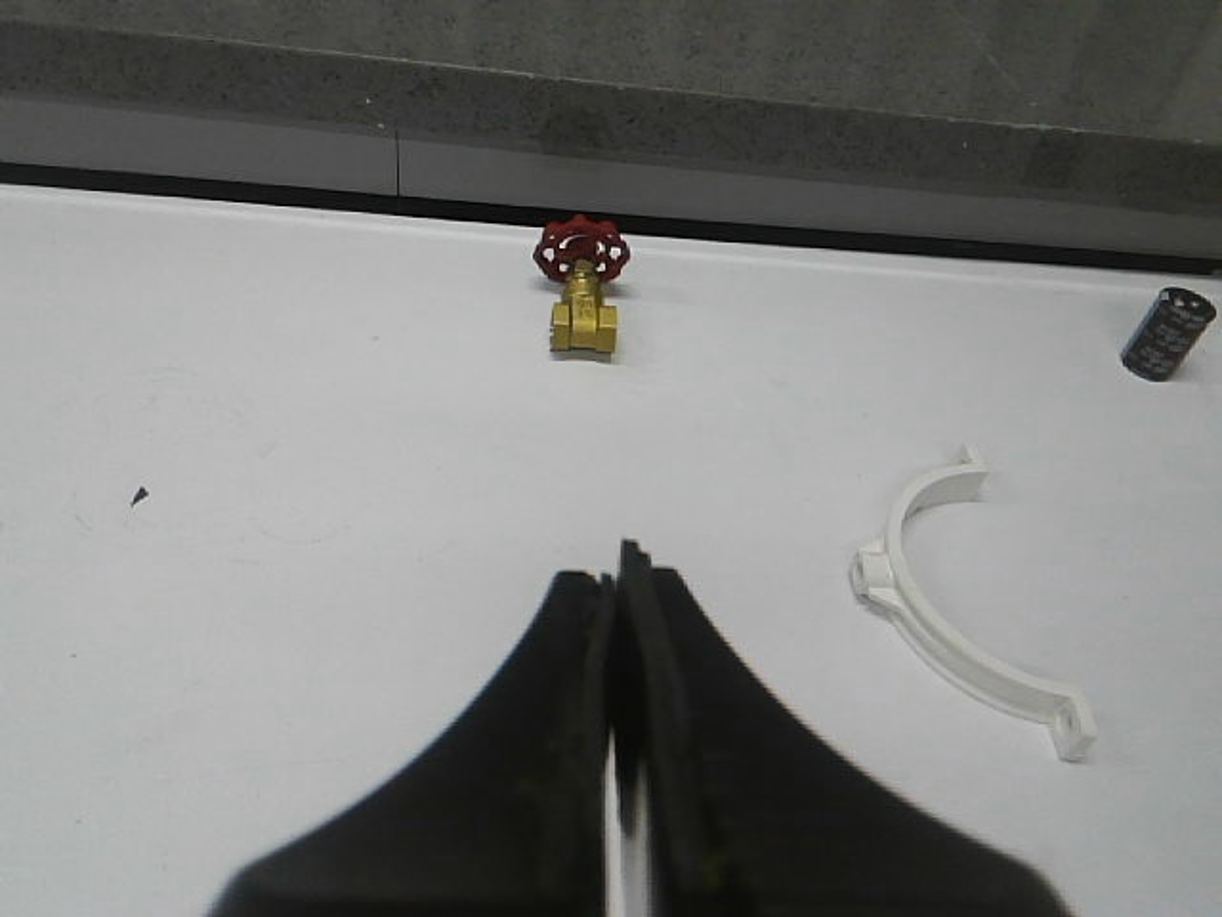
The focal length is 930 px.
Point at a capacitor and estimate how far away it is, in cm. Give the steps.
Position in the image: (1180, 314)
Endpoints: (1144, 317), (1188, 349)
Size in the image = sqrt((1188 - 1144)^2 + (349 - 317)^2) = 54 px
Real size ≈ 2.9 cm
Depth = focal length * real size / size in the image = 930 * 2.9 / 54 = 49.9 cm
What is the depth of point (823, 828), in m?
0.066
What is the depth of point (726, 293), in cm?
55.1
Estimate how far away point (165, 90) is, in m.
0.509
